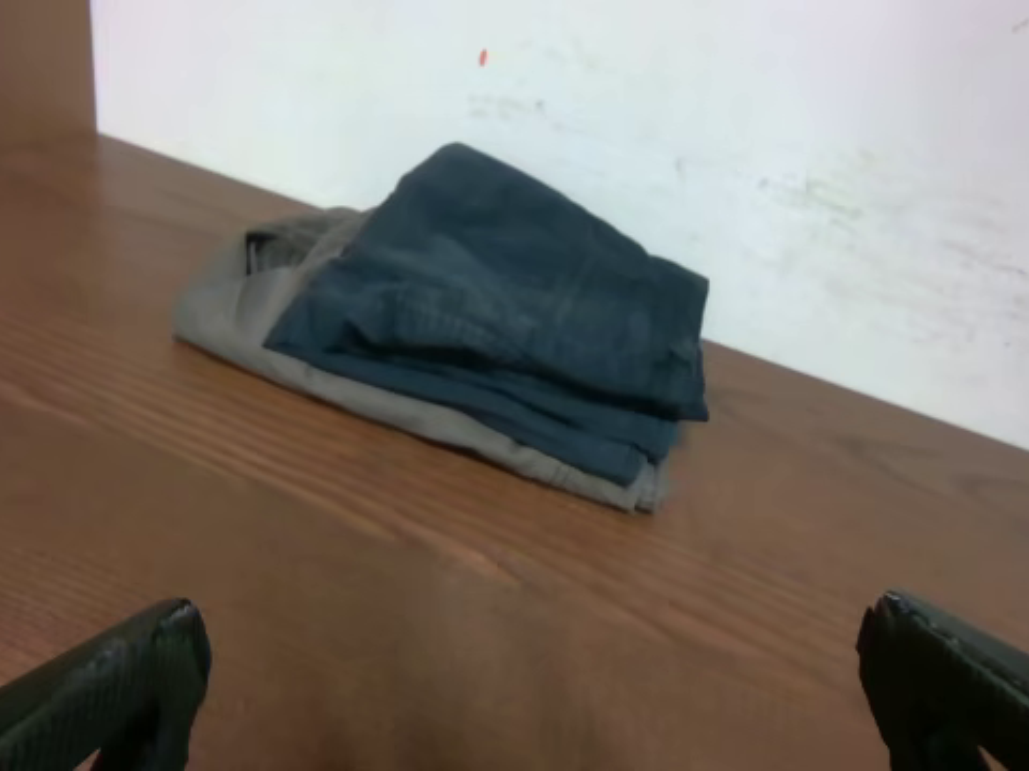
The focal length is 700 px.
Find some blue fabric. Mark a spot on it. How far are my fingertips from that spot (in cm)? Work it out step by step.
Where the fingertips would meet: at (529, 632), depth: about 9.5 cm
Blue fabric: at (496, 309), depth: about 39.3 cm
Forward = object depth - fingertip depth = 39.3 - 9.5 = 29.8 cm
Right of the fingertips: about -2.2 cm
Down from the fingertips: about -7.7 cm
Straight-line distance = sqrt(forward^2 + right^2 + down^2) = sqrt(29.8^2 + (-2.2)^2 + (-7.7)^2) = 30.9 cm
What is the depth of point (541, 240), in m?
0.488
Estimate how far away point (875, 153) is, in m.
0.509
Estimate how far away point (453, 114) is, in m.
0.562
